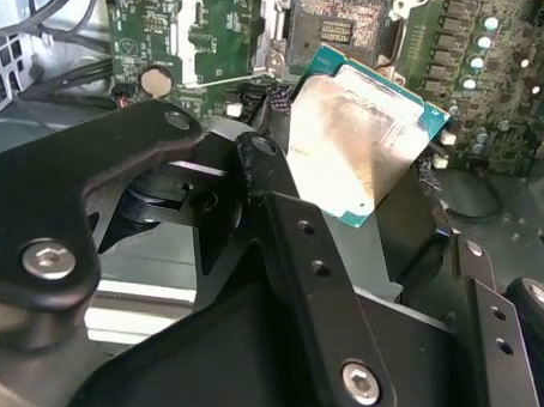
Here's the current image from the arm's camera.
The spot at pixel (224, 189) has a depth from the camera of 0.11 meters.
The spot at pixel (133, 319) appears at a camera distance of 0.24 meters.
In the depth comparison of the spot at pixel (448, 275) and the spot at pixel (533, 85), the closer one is the spot at pixel (448, 275).
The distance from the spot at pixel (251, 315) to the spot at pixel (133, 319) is 0.18 meters.
